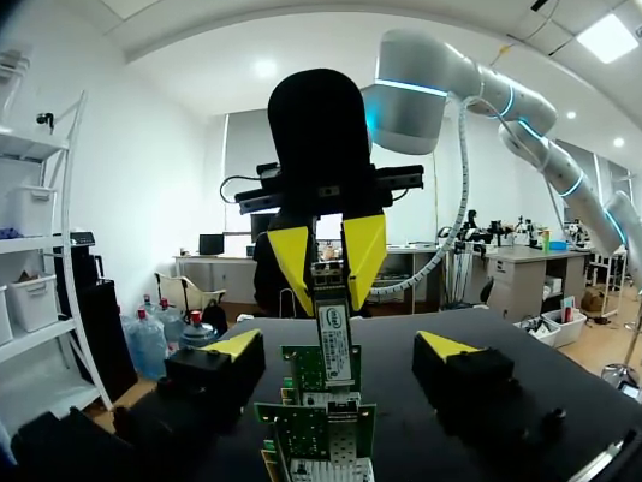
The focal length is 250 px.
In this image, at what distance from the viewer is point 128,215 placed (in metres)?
1.733

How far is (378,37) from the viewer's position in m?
1.567

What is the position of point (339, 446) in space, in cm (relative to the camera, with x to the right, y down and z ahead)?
(0.8, 11.0, 10.2)

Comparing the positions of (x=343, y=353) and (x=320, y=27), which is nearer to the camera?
(x=343, y=353)

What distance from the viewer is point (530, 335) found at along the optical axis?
14.81 inches

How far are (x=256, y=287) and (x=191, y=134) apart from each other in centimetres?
214.8

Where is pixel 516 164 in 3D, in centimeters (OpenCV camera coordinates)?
(258.7, -103.8, 252.0)

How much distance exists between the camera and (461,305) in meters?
1.583

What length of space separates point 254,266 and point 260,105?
2079 millimetres

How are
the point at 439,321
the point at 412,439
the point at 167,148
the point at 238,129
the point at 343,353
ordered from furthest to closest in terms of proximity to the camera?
the point at 238,129 > the point at 167,148 > the point at 439,321 > the point at 412,439 > the point at 343,353

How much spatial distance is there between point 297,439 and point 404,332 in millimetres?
468

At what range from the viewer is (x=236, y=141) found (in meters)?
3.062

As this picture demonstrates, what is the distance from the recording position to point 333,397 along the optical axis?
0.181 metres

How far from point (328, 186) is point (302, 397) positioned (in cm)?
17.5

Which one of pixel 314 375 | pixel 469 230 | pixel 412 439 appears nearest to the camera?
pixel 314 375

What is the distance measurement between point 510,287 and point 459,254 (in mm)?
766

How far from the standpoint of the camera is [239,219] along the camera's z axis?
3.131 m

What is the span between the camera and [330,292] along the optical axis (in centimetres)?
11.7

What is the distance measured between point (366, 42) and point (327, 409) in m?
2.387

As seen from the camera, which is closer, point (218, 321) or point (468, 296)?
point (218, 321)

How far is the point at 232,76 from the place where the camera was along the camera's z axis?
209.4cm

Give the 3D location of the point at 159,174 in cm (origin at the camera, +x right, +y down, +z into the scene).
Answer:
(-167.7, -67.1, 216.1)

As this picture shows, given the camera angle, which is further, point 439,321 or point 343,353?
point 439,321
